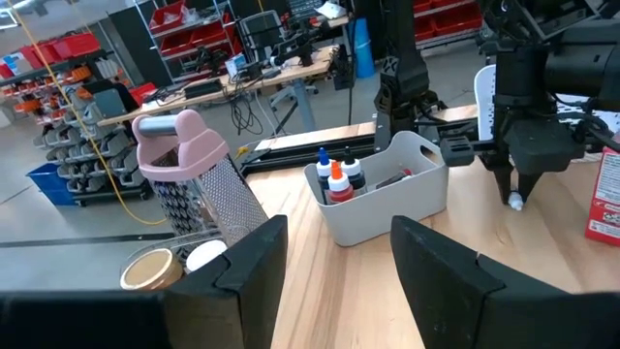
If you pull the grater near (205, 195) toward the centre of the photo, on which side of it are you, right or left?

right

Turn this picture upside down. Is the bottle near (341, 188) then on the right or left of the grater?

left

